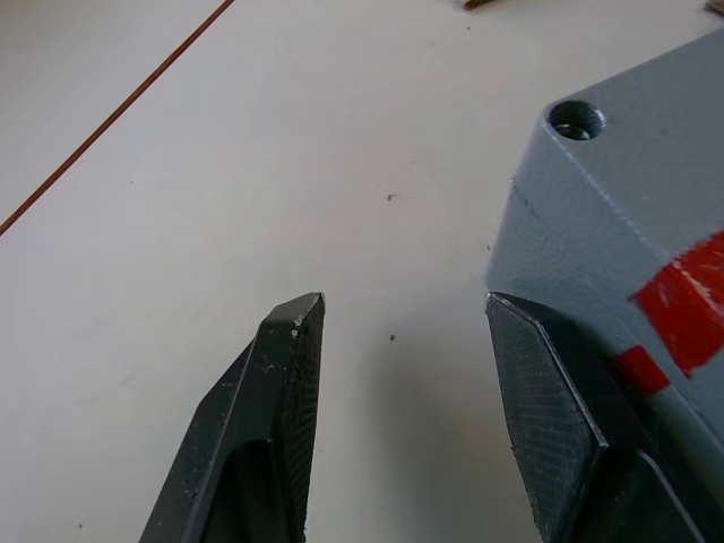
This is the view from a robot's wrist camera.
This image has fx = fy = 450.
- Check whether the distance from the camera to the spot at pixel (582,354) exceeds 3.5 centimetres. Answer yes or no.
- yes
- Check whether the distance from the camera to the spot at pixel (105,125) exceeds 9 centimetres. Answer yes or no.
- yes
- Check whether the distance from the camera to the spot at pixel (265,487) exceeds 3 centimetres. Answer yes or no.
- yes
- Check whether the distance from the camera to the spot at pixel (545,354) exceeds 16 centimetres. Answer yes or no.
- no
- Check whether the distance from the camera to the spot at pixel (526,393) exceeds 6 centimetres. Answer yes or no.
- yes
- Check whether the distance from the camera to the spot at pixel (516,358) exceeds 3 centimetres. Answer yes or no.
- yes
